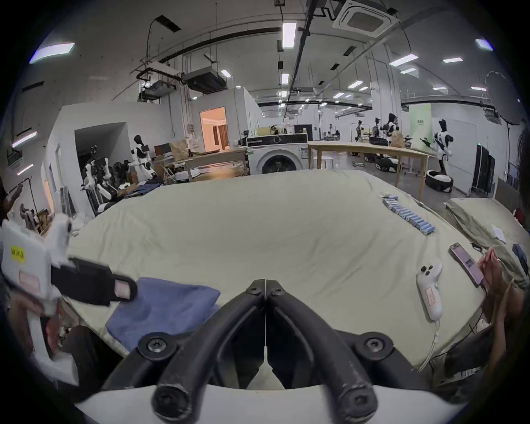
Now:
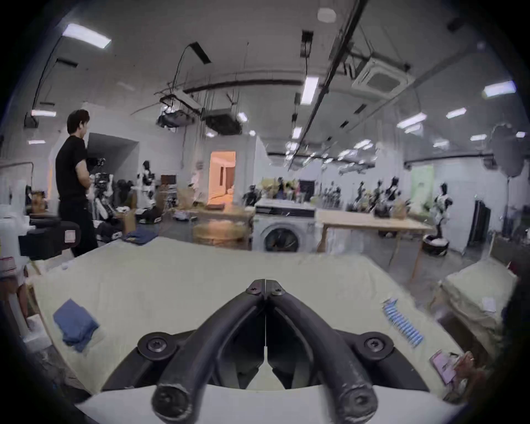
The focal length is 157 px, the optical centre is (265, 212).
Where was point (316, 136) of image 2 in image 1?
[307, 81]
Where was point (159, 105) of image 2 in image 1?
[137, 83]
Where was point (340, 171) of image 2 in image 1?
[338, 115]
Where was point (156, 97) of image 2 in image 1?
[132, 76]
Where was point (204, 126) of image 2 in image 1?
[187, 89]
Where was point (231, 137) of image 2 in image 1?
[217, 93]
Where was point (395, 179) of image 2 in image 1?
[392, 115]
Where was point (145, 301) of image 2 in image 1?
[145, 223]
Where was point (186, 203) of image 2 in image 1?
[182, 154]
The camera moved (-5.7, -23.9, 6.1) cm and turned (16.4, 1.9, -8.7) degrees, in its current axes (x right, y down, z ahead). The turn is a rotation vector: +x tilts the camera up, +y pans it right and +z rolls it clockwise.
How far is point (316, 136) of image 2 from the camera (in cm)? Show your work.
In image 1: (307, 81)
Lens distortion: too large to triangulate
Estimated depth: about 746.8 cm
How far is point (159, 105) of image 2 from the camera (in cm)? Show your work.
In image 1: (137, 83)
Lens distortion: too large to triangulate
Estimated depth: about 408.4 cm
